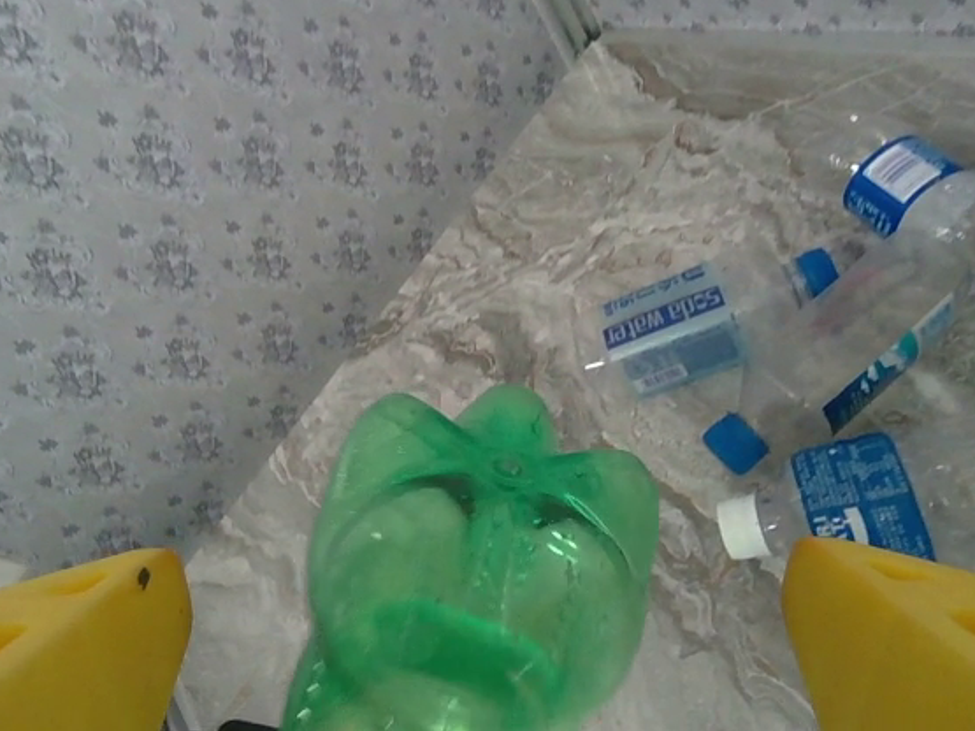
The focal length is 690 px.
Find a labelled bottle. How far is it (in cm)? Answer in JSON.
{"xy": [673, 332], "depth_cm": 41.1}
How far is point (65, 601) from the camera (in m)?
0.074
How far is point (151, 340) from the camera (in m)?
0.582
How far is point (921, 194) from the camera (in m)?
0.380
